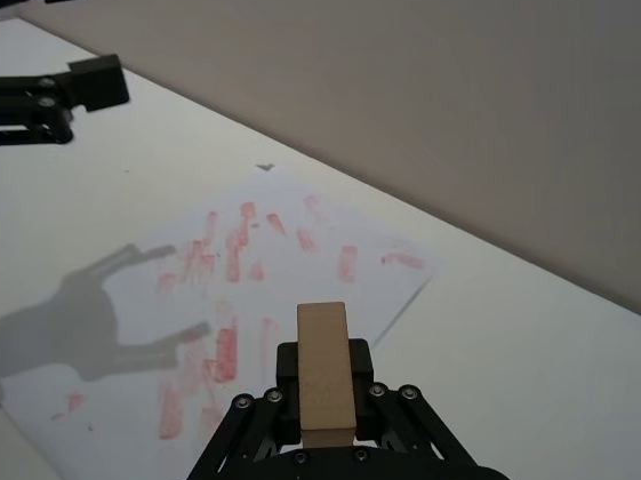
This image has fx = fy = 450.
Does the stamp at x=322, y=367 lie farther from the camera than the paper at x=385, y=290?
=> No.
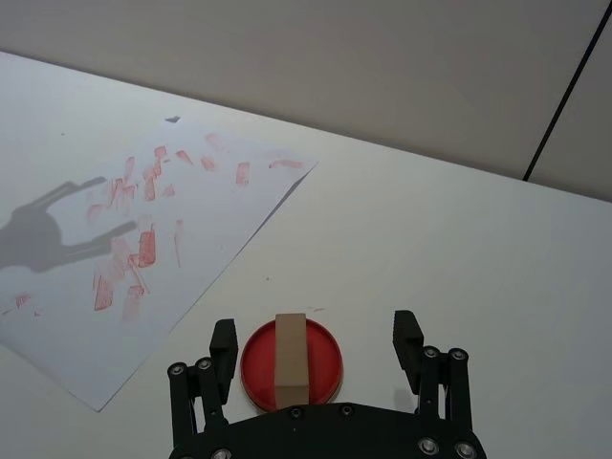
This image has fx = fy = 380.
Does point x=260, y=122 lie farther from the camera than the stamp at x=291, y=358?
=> Yes.
